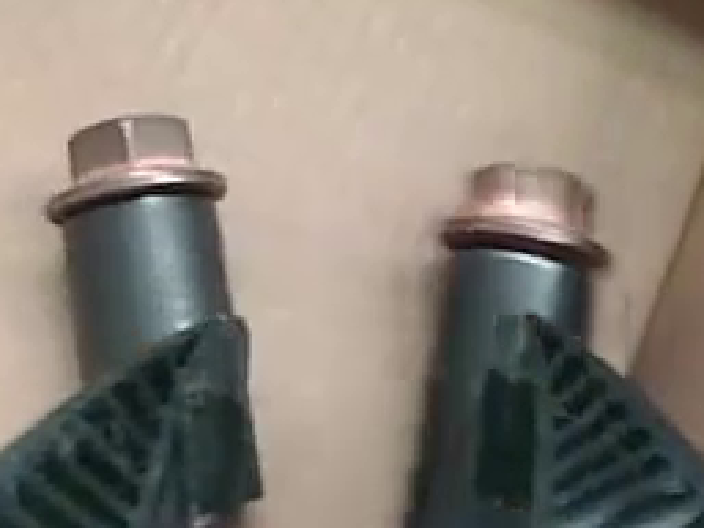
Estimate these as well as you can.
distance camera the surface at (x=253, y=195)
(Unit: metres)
About 0.156 metres from the camera.

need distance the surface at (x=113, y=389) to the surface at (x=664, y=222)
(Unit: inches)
Best guess: 3.1 inches.

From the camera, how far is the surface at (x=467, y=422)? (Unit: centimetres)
It's roughly 13.7 centimetres from the lens.

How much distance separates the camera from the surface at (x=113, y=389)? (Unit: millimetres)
Roughly 111 millimetres.

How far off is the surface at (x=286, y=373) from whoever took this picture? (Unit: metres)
About 0.152 metres.

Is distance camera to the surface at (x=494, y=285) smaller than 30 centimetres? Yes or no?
Yes.

